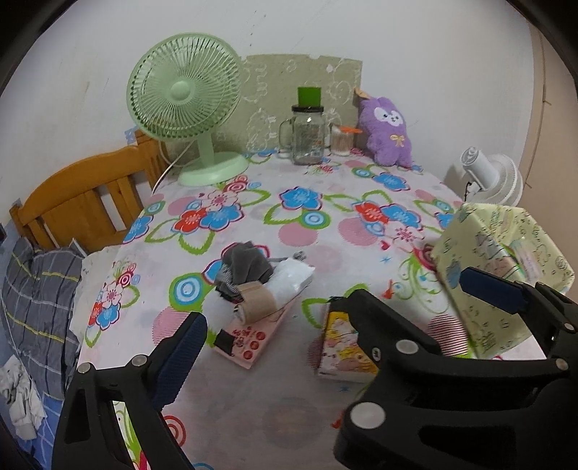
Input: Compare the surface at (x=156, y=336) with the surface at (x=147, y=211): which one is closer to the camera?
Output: The surface at (x=156, y=336).
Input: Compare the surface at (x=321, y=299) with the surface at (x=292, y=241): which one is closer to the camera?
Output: The surface at (x=321, y=299).
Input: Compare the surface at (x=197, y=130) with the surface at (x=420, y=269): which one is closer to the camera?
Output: The surface at (x=420, y=269).
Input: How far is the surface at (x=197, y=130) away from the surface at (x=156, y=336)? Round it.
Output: 13 inches.
